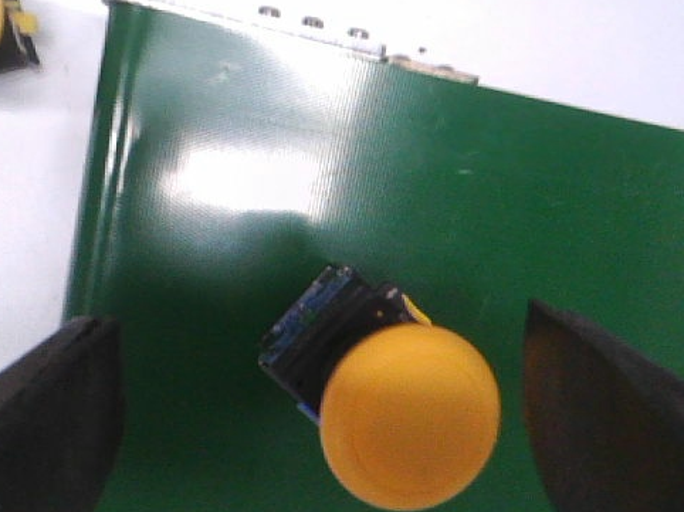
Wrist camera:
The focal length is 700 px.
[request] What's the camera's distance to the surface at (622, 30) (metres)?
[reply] Approx. 0.305 metres.
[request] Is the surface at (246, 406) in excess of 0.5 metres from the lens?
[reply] No.
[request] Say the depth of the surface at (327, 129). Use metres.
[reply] Approx. 0.207 metres.
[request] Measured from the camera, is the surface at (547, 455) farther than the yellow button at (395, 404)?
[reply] No.
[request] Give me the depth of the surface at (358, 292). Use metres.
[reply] Approx. 0.179 metres.
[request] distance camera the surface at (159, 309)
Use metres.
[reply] Approx. 0.203 metres.
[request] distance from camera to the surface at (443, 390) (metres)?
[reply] Approx. 0.139 metres.
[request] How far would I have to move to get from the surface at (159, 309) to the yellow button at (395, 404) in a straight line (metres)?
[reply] Approx. 0.092 metres.
